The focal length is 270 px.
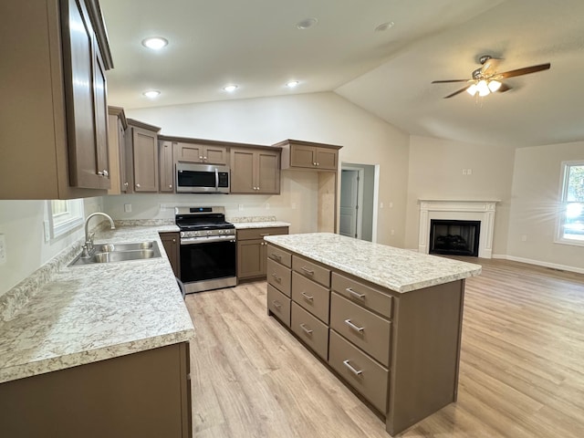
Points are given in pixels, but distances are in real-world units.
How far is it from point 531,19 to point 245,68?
296 cm

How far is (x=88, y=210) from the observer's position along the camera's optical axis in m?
2.67

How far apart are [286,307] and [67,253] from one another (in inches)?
70.4

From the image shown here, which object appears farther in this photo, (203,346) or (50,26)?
(203,346)

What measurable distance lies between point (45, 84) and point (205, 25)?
164cm

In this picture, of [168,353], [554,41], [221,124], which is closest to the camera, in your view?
[168,353]

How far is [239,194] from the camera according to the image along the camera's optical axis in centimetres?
447

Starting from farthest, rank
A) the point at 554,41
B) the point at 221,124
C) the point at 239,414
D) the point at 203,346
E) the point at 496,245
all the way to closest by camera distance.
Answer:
1. the point at 496,245
2. the point at 221,124
3. the point at 554,41
4. the point at 203,346
5. the point at 239,414

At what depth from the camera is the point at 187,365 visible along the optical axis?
1021 millimetres

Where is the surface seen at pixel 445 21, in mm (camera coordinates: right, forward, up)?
(1646, 2912, 2115)

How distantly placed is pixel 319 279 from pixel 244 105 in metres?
3.52

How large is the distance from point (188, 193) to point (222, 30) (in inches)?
99.0

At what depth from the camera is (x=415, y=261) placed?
1.93 meters

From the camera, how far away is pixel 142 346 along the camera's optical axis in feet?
2.98

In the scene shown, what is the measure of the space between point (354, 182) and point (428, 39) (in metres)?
3.74

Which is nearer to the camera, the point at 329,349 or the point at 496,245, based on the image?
the point at 329,349

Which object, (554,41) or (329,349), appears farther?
(554,41)

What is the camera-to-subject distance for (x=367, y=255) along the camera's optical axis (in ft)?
6.94

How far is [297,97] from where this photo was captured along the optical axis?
4.99 m

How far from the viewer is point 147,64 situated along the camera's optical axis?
7.93ft

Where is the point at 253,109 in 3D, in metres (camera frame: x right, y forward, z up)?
(-0.65, 4.59, 1.84)

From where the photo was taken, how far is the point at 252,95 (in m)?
4.36

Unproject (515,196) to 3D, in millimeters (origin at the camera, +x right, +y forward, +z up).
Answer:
(4887, 5957, 490)
